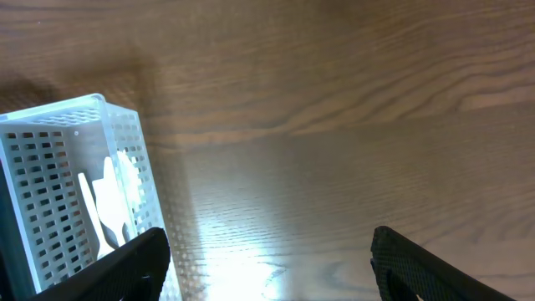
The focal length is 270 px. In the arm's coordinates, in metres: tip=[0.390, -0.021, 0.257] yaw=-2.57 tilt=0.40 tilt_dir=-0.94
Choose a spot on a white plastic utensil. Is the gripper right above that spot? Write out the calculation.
White plastic utensil: pixel (89, 201)
Where the gripper would land: (270, 169)
Error right in the image ≈ -0.243 m
Error up in the image ≈ -0.046 m
Image right, in the arm's axes = (cos(yaw), sin(yaw)) = (cos(-2.57), sin(-2.57)) = (-0.841, -0.541)
Image up, in the arm's axes = (-sin(yaw), cos(yaw)) = (0.541, -0.841)
Move = error right × image right + error up × image up = -0.243 × (-0.841, -0.541) + (-0.046) × (0.541, -0.841) = (0.179, 0.170) m
New position = tip + move = (0.390, -0.021) + (0.179, 0.170) = (0.569, 0.149) m
Distance to move = √(0.179² + 0.170²) = 0.247 m
Lined up (within 0.02 m)? 0.247 ≥ 0.02, so no
